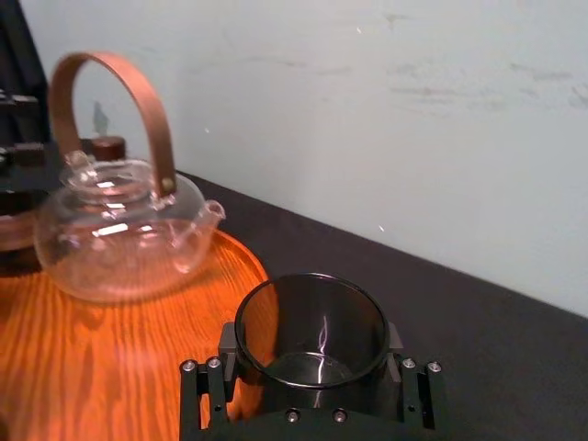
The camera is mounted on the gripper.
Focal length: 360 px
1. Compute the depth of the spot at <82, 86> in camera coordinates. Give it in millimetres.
751
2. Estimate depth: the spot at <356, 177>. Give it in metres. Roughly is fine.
0.41
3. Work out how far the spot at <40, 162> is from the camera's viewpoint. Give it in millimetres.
315
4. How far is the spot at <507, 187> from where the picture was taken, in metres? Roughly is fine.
0.32
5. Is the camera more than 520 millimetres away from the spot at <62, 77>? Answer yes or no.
No
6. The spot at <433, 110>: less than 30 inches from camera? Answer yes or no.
Yes
